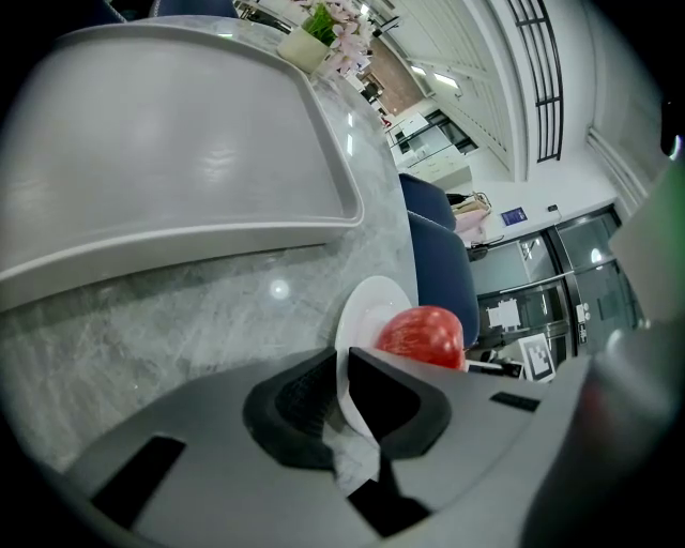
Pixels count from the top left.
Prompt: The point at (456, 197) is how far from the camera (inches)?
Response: 100.2

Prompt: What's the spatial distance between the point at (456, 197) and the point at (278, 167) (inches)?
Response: 140.6

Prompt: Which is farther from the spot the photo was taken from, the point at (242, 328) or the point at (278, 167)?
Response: point at (278, 167)

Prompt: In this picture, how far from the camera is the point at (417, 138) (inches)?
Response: 152.4

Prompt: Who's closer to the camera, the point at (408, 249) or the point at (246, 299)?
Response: point at (246, 299)

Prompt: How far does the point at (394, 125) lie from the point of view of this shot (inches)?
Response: 169.1

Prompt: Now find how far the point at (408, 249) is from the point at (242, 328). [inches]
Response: 11.0

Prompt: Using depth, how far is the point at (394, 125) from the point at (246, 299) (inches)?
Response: 268.9

